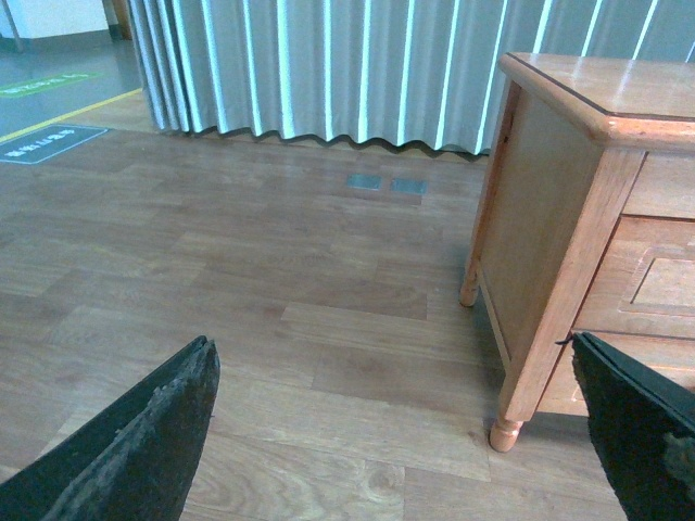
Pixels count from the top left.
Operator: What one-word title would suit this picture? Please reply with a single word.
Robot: Furniture
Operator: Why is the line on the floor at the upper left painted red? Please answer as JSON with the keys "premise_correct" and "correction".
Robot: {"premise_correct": false, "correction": "The line on the floor at the upper left is yellow, not red."}
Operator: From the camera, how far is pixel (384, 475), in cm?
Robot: 62.7 cm
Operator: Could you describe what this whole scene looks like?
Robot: A wooden piece of furniture with drawers stands at the right on a wood-look plank floor, with a pleated grey-blue curtain or partition behind it. Two dark gripper fingers reach in from the lower corners. Flat signs and a yellow line are visible on the floor at the upper left.
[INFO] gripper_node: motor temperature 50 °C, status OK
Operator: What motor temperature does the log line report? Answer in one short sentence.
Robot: The log reports a motor temperature of 50 °C.
